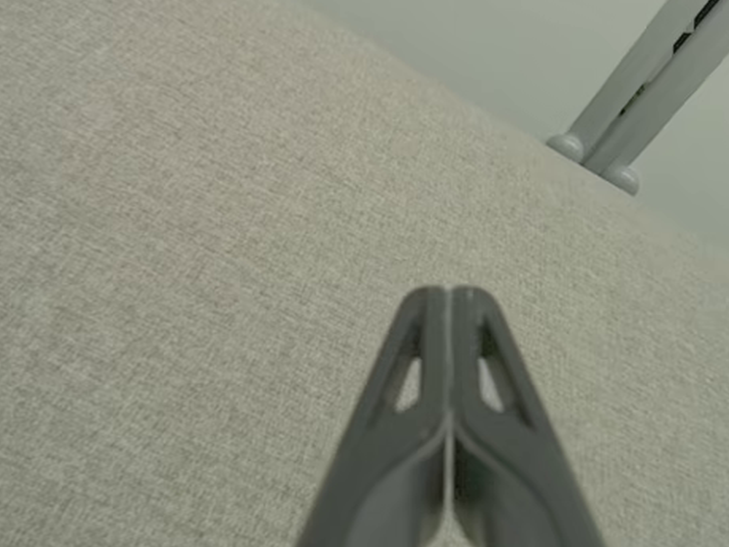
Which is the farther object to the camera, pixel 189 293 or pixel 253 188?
pixel 253 188

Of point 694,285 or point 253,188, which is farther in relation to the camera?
point 694,285

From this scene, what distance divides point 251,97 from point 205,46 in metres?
0.04

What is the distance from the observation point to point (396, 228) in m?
0.30

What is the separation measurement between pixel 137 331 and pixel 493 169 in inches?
8.21

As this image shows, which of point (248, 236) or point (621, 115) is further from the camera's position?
point (621, 115)

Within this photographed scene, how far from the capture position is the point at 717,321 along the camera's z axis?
1.198 ft

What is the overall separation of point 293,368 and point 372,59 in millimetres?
232

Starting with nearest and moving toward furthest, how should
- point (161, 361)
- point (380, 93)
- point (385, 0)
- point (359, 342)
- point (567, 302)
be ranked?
point (161, 361) → point (359, 342) → point (567, 302) → point (380, 93) → point (385, 0)

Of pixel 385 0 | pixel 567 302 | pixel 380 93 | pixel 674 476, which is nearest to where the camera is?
pixel 674 476

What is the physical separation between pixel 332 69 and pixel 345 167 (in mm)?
85

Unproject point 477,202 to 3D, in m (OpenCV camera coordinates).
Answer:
(0.050, -0.031, 0.337)

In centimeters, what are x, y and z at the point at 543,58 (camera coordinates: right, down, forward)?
(17.2, -20.5, 72.6)

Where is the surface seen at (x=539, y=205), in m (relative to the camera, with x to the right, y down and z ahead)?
(0.083, -0.032, 0.363)

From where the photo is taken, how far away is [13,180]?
23.9 cm

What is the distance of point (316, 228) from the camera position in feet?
0.92

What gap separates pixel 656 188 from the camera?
0.78 m

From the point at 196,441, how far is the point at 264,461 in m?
0.02

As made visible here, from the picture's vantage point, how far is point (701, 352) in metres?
0.34

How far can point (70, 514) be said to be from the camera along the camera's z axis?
0.18 meters

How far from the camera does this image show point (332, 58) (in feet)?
1.26

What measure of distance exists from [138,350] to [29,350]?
0.089 feet

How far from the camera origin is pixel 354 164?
1.040 feet
